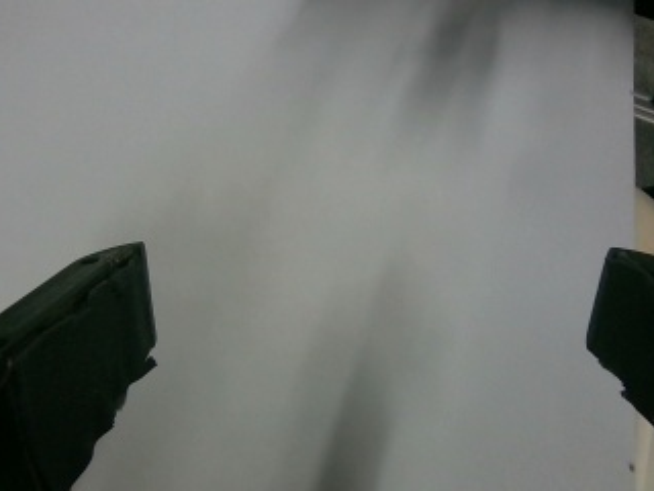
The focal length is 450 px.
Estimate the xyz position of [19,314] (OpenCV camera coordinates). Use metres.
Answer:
(-0.045, 0.010, 0.064)

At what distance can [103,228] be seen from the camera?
182mm

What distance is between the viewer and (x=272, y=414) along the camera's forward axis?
15.8 centimetres

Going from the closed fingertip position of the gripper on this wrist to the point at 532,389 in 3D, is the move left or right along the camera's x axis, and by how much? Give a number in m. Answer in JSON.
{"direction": "right", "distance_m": 0.071}

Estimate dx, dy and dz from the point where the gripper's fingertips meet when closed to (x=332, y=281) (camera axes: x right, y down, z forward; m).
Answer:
(-0.008, 0.007, 0.070)

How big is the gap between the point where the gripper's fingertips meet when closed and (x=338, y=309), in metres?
0.067

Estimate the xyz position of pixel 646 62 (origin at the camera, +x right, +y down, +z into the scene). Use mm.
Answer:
(918, -525, 1257)

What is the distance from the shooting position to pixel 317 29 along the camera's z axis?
0.814 ft

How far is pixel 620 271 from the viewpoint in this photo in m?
0.079

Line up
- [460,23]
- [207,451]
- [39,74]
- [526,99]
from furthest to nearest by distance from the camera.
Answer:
[460,23], [526,99], [39,74], [207,451]

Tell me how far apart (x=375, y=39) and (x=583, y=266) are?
0.532ft

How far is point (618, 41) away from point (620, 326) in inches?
10.88

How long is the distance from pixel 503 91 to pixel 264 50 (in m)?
0.133

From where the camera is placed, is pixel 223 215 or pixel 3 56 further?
pixel 3 56

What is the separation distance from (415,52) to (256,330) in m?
0.180

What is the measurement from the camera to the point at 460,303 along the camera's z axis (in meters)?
0.185

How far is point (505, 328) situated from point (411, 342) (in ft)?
0.136

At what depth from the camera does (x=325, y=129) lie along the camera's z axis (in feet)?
0.713

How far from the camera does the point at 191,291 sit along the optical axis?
0.174 metres

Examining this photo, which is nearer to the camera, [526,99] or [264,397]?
[264,397]

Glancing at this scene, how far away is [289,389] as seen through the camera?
0.162 meters

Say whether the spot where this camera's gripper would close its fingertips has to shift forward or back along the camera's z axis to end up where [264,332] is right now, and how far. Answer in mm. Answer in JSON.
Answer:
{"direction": "forward", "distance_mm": 57}

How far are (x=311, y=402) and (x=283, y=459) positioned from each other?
0.84 inches

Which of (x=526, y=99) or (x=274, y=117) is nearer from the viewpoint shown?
(x=274, y=117)

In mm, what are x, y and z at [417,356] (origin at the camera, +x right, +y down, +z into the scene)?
(36, 44, 173)

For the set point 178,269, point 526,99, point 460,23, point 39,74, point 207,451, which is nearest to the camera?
point 207,451

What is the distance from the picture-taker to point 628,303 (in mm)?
78
